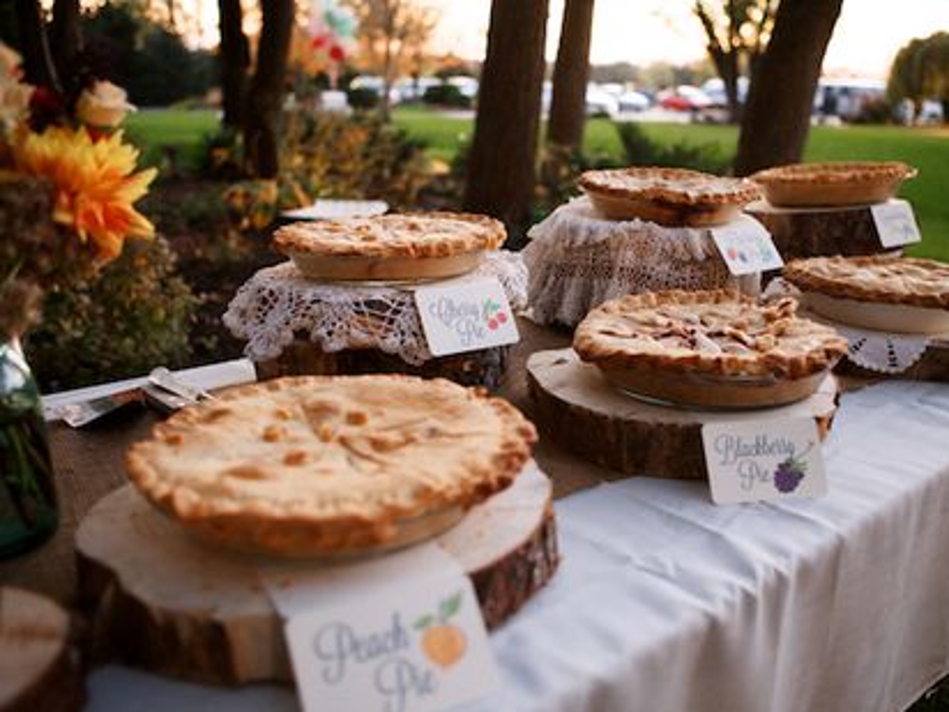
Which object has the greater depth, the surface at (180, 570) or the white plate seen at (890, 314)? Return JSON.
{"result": "white plate seen at (890, 314)"}

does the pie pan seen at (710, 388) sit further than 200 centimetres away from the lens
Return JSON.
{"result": false}

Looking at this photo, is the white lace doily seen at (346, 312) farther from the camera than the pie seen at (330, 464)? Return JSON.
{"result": true}

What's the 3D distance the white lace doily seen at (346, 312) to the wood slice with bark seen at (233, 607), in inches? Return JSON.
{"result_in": 15.8}

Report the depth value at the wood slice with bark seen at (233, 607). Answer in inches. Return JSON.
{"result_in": 31.0}

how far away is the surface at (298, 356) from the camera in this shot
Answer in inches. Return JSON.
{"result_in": 45.7}

